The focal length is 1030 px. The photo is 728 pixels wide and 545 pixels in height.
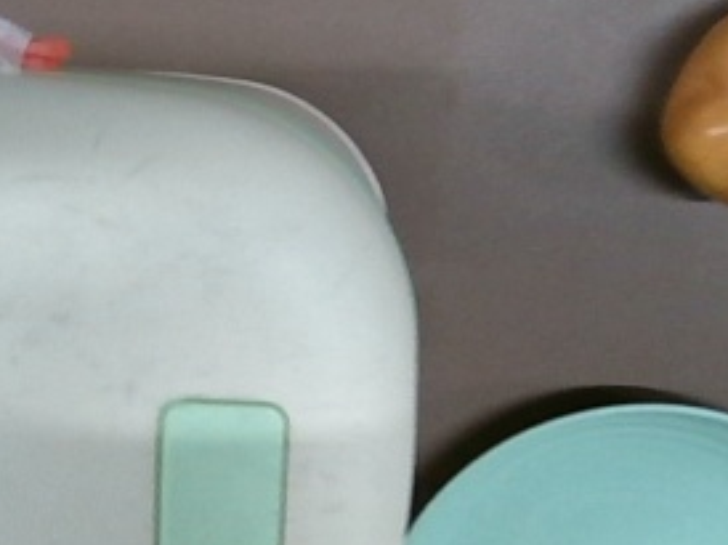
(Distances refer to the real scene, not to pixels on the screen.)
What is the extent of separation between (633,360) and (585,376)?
0.019 meters

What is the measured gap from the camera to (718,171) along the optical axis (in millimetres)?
334

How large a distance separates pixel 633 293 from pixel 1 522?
0.837ft

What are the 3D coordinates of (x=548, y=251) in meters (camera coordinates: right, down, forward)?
(0.068, -0.008, 0.385)

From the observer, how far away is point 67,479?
0.671 ft

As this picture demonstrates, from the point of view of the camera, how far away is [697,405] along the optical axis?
396mm

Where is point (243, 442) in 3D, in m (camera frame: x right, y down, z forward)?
(-0.024, 0.034, 0.204)

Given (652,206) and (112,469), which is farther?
(652,206)

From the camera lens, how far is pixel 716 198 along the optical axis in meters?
0.346

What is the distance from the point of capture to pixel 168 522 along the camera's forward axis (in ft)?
0.680

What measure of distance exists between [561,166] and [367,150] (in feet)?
0.234

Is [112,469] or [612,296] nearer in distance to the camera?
[112,469]

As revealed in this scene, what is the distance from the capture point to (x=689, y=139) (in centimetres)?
33.5

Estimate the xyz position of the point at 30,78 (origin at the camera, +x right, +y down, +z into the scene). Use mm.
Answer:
(-70, -41, 211)

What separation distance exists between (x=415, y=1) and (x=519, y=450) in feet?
0.554

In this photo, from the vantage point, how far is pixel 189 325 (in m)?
0.199

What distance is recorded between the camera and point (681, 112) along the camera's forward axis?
339 mm

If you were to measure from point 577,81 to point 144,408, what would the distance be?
0.755 feet

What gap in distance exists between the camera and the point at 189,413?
203 millimetres

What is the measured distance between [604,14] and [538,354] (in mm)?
128
